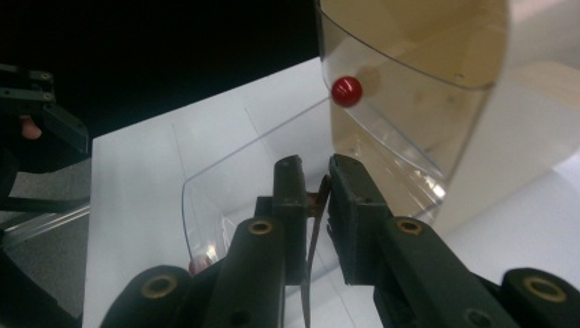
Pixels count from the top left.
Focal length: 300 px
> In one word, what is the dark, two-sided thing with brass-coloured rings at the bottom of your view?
Gripper
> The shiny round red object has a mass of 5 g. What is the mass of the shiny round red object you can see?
The shiny round red object has a mass of 5 g.
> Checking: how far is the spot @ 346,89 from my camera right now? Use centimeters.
Roughly 15.9cm
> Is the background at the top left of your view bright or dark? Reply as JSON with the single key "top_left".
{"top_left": "dark"}
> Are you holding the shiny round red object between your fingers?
No, you aren't.
